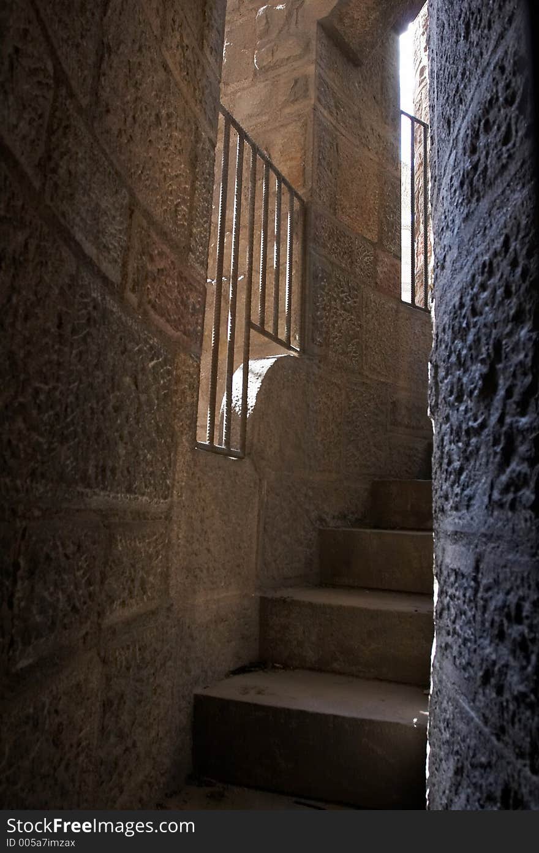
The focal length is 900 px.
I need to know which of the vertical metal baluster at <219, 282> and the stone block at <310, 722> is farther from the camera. The vertical metal baluster is further away.
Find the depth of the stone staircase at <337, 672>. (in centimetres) Its depth is about 266.7 centimetres.
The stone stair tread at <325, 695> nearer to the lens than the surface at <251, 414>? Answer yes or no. yes
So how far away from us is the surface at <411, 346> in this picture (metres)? The surface at <411, 346> sits about 4.060 metres away.
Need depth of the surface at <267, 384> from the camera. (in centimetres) Roughly 305.5 centimetres.
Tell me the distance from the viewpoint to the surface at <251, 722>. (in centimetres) Looks like 231.9 centimetres.
